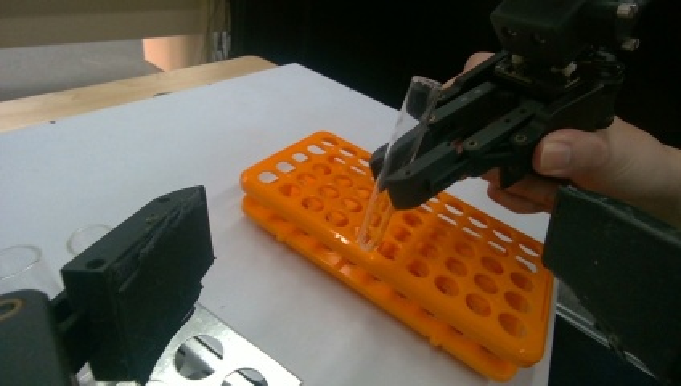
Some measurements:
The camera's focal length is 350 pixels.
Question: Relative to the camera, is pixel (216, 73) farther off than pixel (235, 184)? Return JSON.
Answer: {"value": true}

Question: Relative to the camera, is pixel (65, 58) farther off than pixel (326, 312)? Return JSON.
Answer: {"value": true}

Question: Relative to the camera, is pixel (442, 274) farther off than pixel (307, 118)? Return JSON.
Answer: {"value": false}

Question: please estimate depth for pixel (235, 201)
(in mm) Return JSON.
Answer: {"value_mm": 323}

